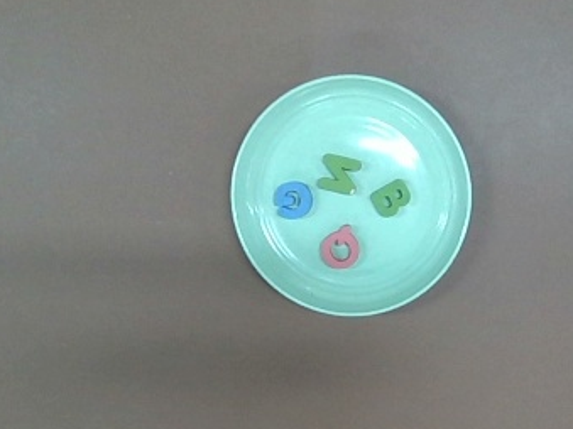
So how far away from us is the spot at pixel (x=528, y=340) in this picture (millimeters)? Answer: 548 mm
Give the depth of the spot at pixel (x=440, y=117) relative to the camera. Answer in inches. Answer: 20.8 in
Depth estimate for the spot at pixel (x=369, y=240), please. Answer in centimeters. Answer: 56.3 cm
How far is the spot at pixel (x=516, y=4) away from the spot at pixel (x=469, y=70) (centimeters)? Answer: 6.5 cm
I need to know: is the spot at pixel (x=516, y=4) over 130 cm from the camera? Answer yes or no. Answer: no
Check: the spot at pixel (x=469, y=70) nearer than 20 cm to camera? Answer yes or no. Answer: no
